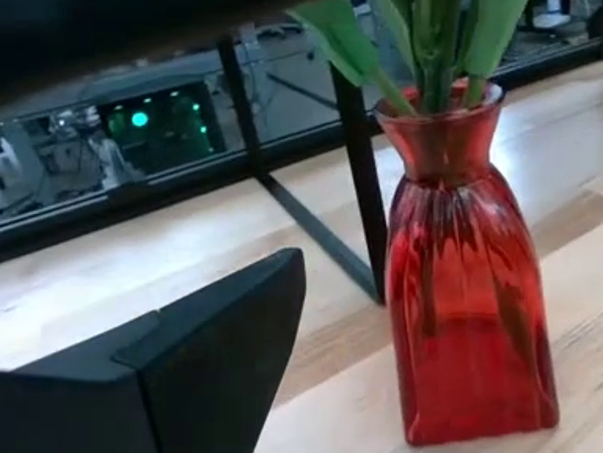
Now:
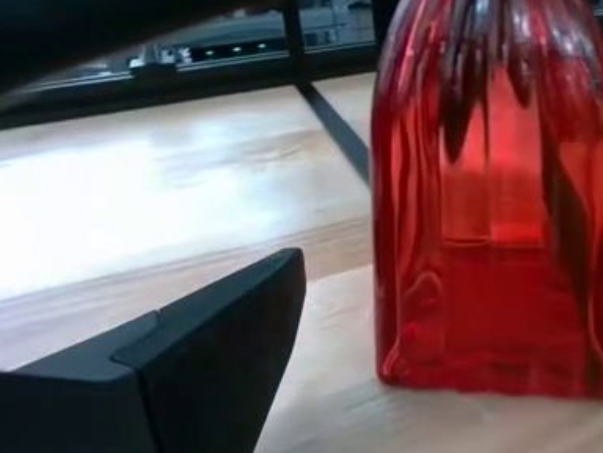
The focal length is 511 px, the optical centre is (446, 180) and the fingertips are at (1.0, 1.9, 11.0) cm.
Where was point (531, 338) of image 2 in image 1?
[503, 397]
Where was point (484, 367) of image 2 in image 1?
[475, 419]
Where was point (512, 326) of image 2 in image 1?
[490, 392]
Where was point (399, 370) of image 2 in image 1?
[420, 434]
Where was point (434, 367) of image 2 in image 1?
[443, 426]
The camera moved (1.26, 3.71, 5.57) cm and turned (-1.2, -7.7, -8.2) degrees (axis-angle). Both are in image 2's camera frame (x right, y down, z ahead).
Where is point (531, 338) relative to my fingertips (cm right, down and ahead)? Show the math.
In image 1: (503, 397)
Lens distortion: small
Corrected for the turn = (503, 397) rotated by (1.2, 7.7, 8.2) degrees = (541, 400)
Shift in y = 400 - 338 = 62 px
Pixels from centre = 400 - 180 = 220 px
Depth = (focal length * move down - pixels from centre * move ahead) / shift = (511 * 3.71 - 220 * 5.57) / 62 = (1895.81 - 1225.4) / 62 = 670.41 / 62 = 10.8 cm
Right of the camera = (x - centre x) * depth / focal length = (531 - 446) * 10.8 / 511 = 1.8 cm
Down from the camera = (y - centre y) * depth / focal length = (338 - 180) * 10.8 / 511 = 3.3 cm
Offset = (right, down, depth) - fingertips = (1.8, 3.3, 10.8) - (1.0, 1.9, 11.0) = (0.8, 1.4, -0.2) cm
Between the fingers? maybe
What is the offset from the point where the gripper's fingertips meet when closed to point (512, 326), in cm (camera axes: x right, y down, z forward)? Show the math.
In image 1: (490, 392)
Lens distortion: small
Corrected for the turn = (490, 392) rotated by (1.2, 7.7, 8.2) degrees = (529, 392)
Shift in y = 392 - 326 = 66 px
Pixels from centre = 392 - 180 = 212 px
Depth = (focal length * move down - pixels from centre * move ahead) / shift = (511 * 3.71 - 212 * 5.57) / 66 = (1895.81 - 1180.84) / 66 = 714.97 / 66 = 10.8 cm
Right of the camera = (x - centre x) * depth / focal length = (512 - 446) * 10.8 / 511 = 1.4 cm
Down from the camera = (y - centre y) * depth / focal length = (326 - 180) * 10.8 / 511 = 3.1 cm
Offset = (right, down, depth) - fingertips = (1.4, 3.1, 10.8) - (1.0, 1.9, 11.0) = (0.4, 1.2, -0.2) cm
Between the fingers? maybe
